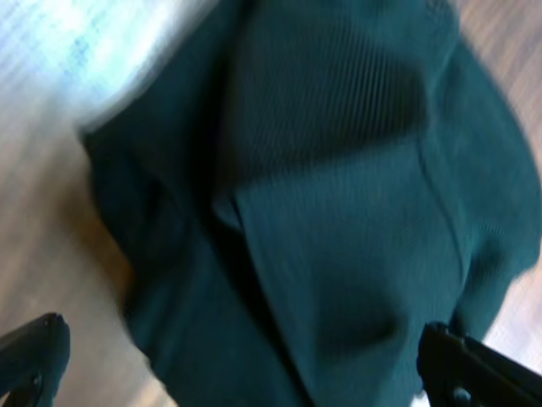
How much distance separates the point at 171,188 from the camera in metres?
0.16

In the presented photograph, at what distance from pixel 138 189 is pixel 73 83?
50mm

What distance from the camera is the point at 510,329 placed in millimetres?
317

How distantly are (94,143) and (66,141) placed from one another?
0.01 metres

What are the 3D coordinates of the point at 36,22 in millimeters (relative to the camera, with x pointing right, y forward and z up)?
(-89, 132, 69)

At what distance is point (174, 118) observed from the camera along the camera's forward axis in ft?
0.52

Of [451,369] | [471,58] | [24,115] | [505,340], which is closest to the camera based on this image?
[451,369]

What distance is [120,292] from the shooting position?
16.6 cm

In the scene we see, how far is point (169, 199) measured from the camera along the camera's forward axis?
0.16 meters

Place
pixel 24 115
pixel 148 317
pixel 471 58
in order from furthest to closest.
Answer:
pixel 471 58
pixel 148 317
pixel 24 115

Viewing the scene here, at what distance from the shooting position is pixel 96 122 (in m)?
0.15

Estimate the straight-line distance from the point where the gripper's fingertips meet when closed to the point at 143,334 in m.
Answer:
0.09

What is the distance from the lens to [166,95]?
15.8 cm

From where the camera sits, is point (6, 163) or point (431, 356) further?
point (6, 163)

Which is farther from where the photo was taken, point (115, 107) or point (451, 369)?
point (115, 107)

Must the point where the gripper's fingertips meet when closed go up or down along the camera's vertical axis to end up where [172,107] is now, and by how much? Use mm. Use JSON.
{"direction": "up", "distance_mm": 76}

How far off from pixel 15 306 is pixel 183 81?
12.0 cm

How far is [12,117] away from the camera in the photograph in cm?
13.4

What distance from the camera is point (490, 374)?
0.07 m

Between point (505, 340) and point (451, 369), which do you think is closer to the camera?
point (451, 369)

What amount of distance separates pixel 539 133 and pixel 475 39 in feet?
0.32

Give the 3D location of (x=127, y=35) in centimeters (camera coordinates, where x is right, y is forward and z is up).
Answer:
(-6.0, 14.7, 6.9)

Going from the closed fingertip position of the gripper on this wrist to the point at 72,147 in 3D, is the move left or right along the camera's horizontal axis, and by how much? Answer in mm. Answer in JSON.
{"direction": "left", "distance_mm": 74}

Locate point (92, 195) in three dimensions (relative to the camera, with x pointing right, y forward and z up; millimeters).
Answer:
(-77, 153, 4)

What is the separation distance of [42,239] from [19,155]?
0.04m

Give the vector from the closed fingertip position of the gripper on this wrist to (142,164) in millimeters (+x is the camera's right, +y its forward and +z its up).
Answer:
(-48, 61, 51)

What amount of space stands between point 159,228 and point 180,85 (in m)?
0.06
